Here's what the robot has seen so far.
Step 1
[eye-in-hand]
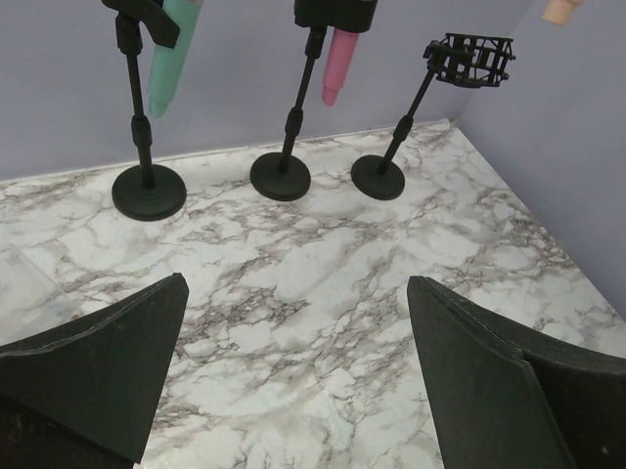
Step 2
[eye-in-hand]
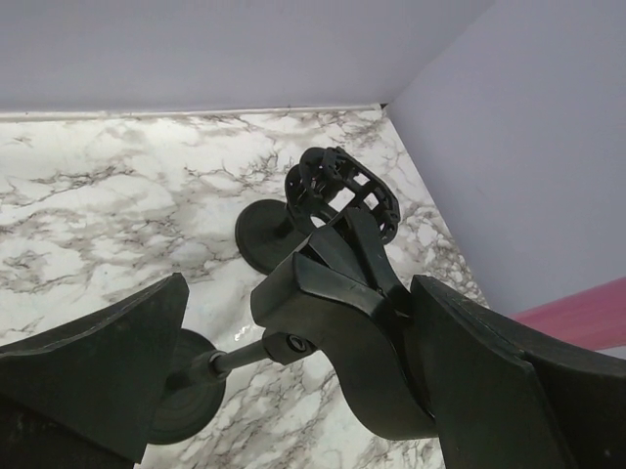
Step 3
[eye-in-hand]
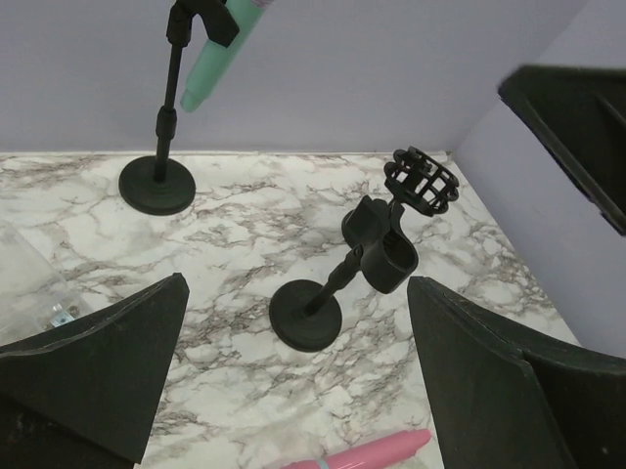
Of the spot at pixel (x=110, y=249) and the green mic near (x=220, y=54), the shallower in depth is the green mic near (x=220, y=54).
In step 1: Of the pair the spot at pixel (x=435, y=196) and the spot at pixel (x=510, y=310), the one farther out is the spot at pixel (x=435, y=196).
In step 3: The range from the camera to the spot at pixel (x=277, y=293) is 55 centimeters.
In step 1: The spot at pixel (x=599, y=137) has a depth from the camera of 71 centimeters.
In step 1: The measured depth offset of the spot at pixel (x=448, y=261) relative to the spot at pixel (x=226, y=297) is 14 centimeters.
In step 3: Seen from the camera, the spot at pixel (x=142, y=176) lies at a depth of 57 centimeters.
